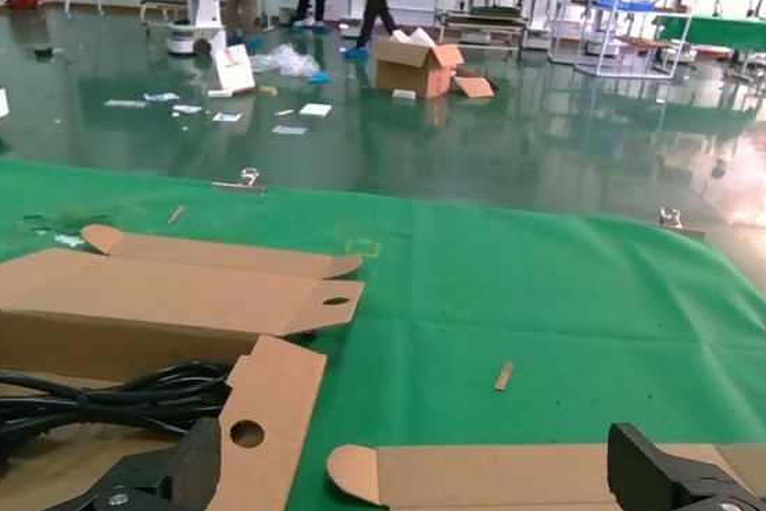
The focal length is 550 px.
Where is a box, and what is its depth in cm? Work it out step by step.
Pixel: (414, 67)
Endpoints: (378, 67), (450, 72)
Size in the image = √((450 - 378)² + (72 - 67)²) = 72 px
Physical size ≈ 55.3 cm
Depth = focal length × physical size / size in the image = 550 × 55.3 / 72 = 422.4 cm
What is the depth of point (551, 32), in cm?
537.0
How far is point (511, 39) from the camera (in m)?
5.448
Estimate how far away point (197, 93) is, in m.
3.860
